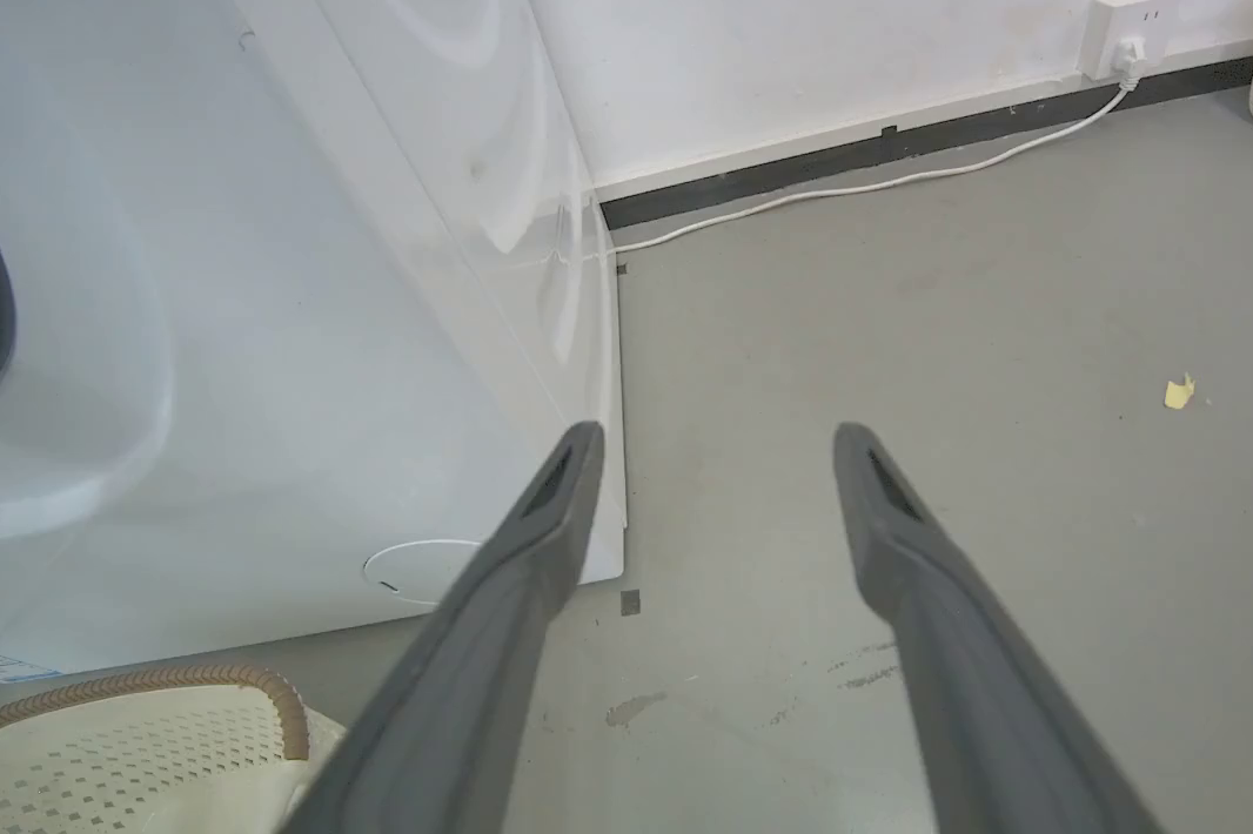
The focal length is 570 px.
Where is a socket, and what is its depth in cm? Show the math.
Position in the image: (1136, 21)
Edges: (1086, 26), (1169, 40)
Span in pixels = √((1169 − 1086)² + (40 − 26)²) = 84 px
Actual span ≈ 10.5 cm
Depth = focal length × actual span / span in pixels = 570 × 10.5 / 84 = 71.2 cm
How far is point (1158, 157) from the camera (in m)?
0.688
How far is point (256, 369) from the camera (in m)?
0.247
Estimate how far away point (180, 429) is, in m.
0.267
